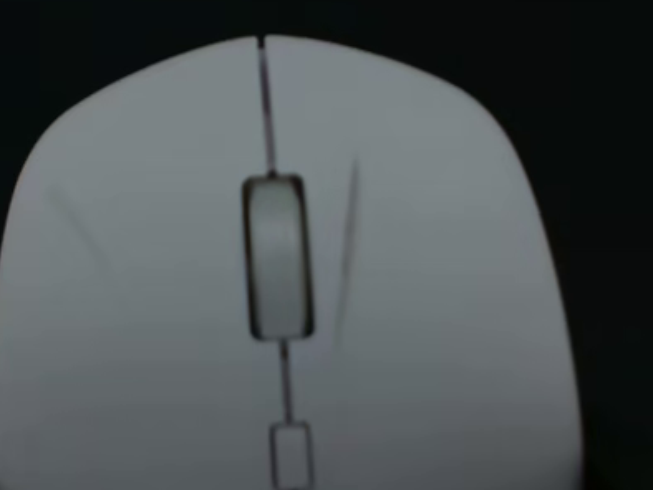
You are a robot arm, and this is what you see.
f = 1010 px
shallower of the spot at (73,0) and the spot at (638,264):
the spot at (73,0)
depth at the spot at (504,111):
8.3 inches
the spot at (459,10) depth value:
8.1 inches
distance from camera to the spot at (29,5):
7.5 inches
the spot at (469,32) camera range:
8.1 inches
